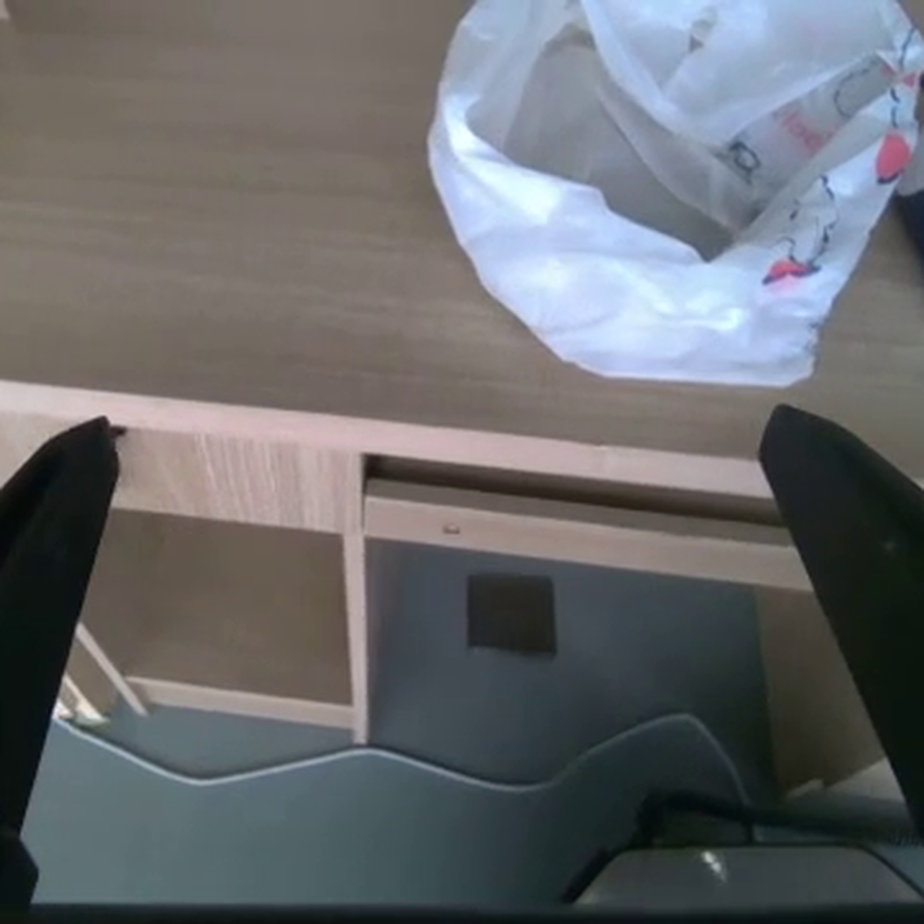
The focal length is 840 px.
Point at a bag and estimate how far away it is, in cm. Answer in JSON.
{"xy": [673, 137], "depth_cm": 52.7}
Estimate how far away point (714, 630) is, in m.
1.123
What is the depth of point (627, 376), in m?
0.428
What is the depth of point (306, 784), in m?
1.019
